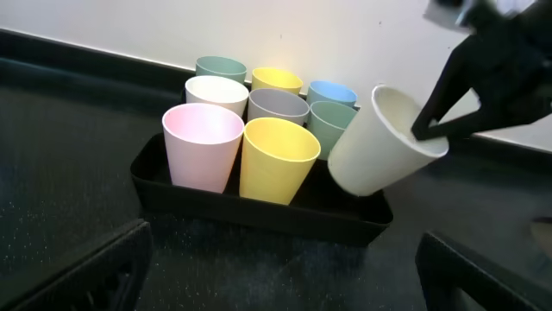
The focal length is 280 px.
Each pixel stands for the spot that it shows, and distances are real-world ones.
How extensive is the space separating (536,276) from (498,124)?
277 millimetres

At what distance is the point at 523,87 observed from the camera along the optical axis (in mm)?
155

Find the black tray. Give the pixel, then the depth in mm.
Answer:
(259, 212), 283 mm

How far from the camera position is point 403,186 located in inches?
16.89

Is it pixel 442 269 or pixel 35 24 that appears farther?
pixel 35 24

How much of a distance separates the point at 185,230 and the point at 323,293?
5.62 inches

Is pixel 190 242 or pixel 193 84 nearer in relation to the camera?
pixel 190 242

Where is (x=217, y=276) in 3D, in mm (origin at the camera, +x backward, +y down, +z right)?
(-242, 104, -46)

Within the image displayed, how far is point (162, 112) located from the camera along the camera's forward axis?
456 mm

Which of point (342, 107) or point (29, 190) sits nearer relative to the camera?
point (29, 190)

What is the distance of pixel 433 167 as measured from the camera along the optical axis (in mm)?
507

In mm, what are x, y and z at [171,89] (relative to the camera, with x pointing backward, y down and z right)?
(-523, -125, -187)

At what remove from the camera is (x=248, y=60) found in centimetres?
52.4

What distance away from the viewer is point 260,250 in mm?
274

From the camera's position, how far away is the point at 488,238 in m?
0.363

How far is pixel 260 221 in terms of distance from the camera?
29.1 centimetres

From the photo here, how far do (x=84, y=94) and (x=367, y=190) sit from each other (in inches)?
17.90

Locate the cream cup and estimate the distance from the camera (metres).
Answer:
(384, 142), 0.244 metres

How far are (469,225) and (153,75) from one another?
0.560m
